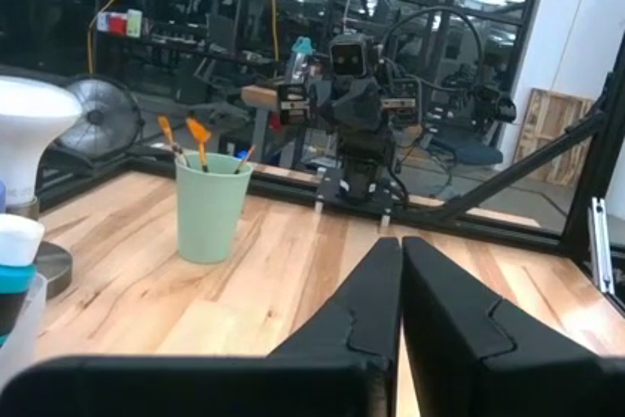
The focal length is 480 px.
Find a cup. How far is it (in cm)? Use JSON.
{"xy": [213, 207], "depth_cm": 50.2}
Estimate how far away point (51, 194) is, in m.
0.59
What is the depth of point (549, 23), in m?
4.40
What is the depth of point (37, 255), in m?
0.44
